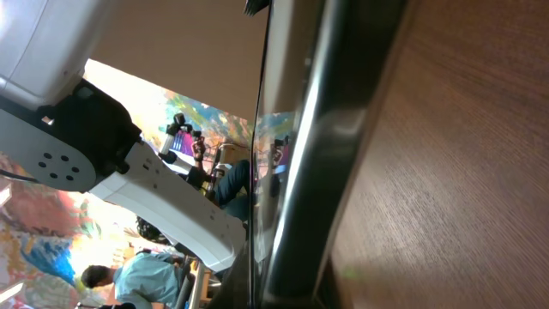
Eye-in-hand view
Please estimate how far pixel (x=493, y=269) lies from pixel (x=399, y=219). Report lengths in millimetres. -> It's about 114 mm.
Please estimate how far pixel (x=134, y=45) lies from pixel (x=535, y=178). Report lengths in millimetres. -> It's about 822 mm.
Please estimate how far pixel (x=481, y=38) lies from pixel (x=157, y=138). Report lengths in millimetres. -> It's about 2528 mm.
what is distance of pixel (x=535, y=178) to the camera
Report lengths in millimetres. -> The camera is 218 mm from pixel (x=535, y=178).
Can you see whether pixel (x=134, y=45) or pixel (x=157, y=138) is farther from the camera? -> pixel (x=157, y=138)
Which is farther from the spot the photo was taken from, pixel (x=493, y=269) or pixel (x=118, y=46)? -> Probably pixel (x=118, y=46).
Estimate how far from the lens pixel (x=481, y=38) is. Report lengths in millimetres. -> Close to 306 mm.
